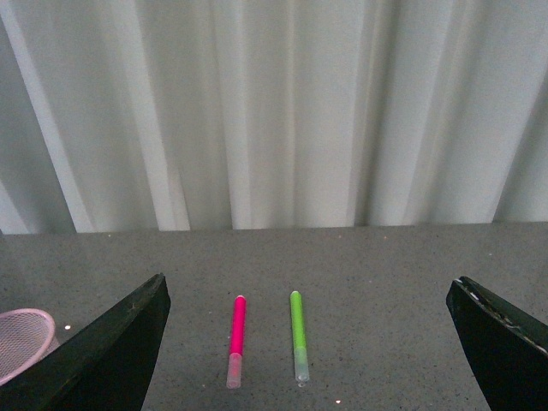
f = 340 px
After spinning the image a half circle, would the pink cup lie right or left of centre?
Right
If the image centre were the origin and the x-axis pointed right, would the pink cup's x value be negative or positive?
Negative
